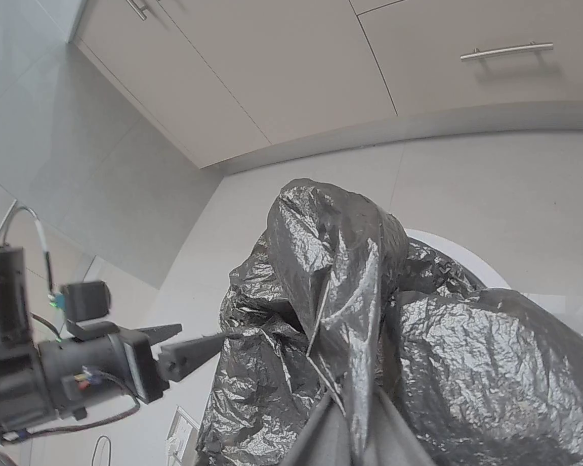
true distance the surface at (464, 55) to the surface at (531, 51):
117 millimeters
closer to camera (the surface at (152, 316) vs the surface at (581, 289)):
The surface at (581, 289)
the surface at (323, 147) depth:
765 millimeters
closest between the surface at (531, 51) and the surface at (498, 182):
The surface at (531, 51)
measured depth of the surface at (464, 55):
318 millimeters
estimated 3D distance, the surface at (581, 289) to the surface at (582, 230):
108 millimeters
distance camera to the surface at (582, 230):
258 millimeters
